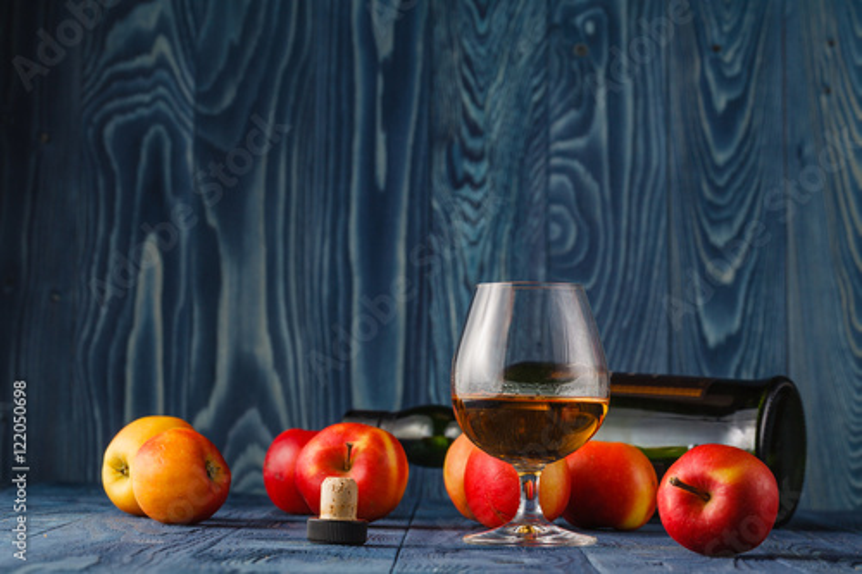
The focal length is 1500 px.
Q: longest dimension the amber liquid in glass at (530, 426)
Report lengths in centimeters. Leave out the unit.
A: 7.1
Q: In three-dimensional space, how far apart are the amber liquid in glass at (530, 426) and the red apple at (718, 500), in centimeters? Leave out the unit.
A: 10.1
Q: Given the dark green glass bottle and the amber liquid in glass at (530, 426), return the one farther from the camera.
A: dark green glass bottle
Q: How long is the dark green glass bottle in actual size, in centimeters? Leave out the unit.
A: 28.1
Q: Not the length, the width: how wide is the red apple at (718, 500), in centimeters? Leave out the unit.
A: 5.9
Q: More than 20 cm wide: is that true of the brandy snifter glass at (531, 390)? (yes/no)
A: no
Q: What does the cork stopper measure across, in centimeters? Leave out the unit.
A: 2.9
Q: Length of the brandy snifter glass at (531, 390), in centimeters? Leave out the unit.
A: 13.4
